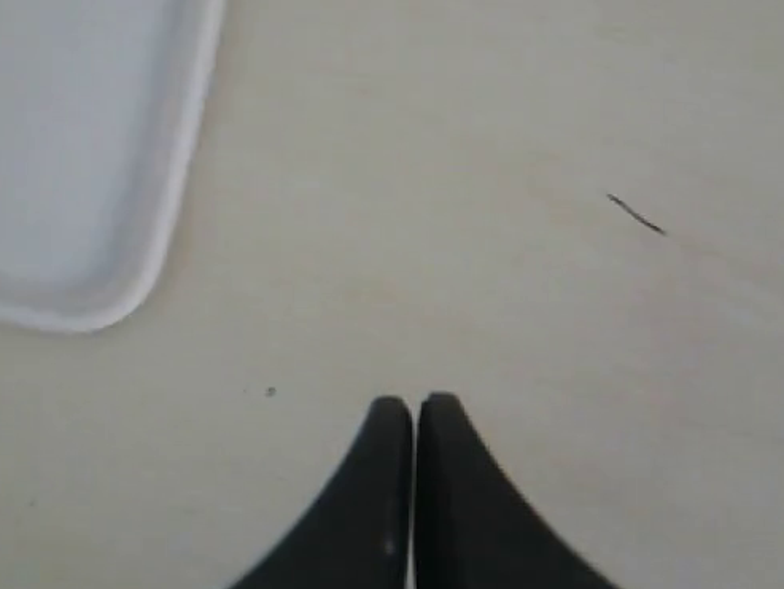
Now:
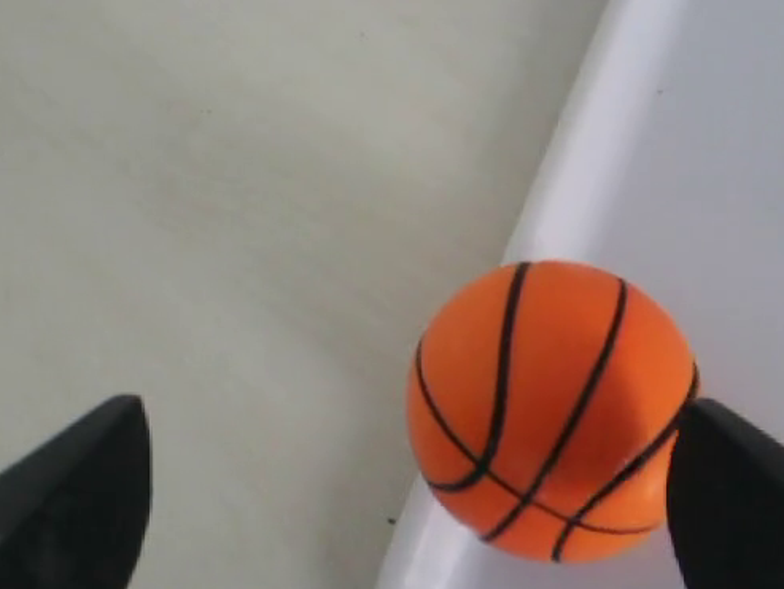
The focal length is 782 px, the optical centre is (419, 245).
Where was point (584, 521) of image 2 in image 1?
out of view
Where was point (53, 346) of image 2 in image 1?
out of view
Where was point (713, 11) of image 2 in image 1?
out of view
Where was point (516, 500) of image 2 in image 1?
out of view
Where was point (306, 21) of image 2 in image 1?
out of view
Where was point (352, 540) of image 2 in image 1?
out of view
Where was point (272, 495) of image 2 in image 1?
out of view
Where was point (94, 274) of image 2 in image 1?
out of view
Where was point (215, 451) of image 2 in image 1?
out of view
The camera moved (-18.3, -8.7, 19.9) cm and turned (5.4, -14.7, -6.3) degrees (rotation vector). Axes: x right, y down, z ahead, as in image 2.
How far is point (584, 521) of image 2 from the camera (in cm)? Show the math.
Match in image 1: out of view, so can't triangulate
Estimated depth ≈ 13.4 cm
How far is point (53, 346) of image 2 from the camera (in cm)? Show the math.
Match in image 1: out of view, so can't triangulate
Estimated depth ≈ 25.0 cm
